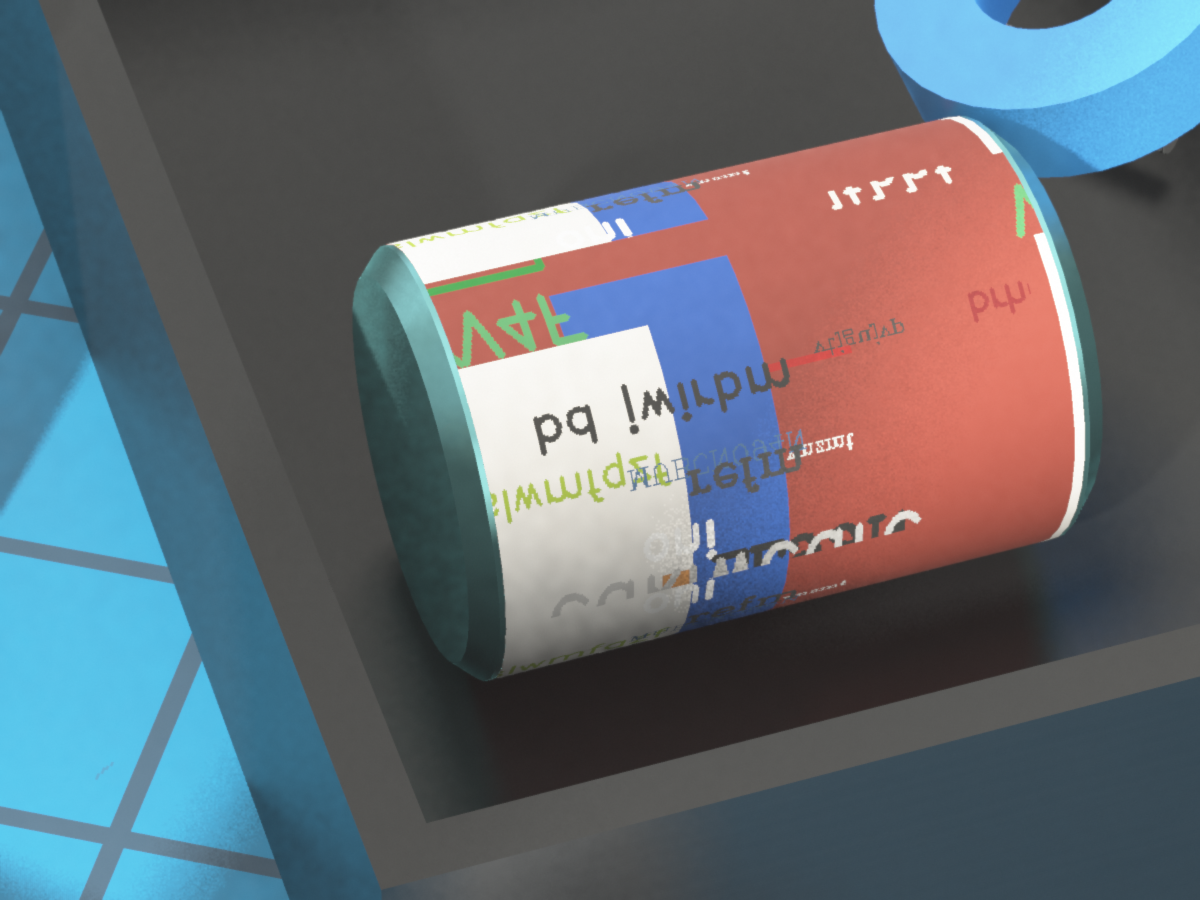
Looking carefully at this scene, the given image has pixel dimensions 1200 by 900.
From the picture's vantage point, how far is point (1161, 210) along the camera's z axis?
813mm

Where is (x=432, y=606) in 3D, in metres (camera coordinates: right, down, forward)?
(-0.028, 0.026, 0.722)

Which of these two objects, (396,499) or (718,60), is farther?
(718,60)

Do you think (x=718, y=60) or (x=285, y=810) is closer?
(x=285, y=810)

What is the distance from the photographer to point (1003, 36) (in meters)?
0.738

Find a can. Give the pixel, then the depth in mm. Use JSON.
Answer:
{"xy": [726, 393], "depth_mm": 688}

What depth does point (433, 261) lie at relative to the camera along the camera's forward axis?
2.285ft

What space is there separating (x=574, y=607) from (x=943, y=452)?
0.065 meters

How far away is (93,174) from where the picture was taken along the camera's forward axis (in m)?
0.727

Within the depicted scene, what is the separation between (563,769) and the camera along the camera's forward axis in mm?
716

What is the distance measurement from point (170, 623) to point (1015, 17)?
8.78 inches

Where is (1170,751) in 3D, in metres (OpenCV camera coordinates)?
(0.085, 0.045, 0.645)

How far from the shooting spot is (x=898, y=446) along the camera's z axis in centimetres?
69.7

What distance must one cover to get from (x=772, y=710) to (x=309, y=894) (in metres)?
0.093

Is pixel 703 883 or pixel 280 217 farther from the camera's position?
pixel 280 217

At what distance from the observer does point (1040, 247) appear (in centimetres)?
70.2

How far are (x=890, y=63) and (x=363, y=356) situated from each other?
0.528 ft

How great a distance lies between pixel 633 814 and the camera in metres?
0.616
